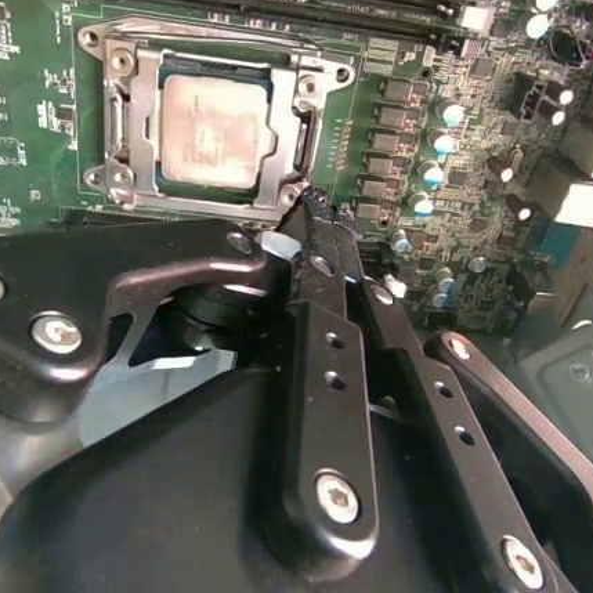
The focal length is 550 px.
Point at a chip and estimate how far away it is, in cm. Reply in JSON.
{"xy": [216, 143], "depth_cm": 21.4}
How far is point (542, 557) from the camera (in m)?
0.065
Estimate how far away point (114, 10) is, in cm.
19.4
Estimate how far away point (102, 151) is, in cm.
22.3
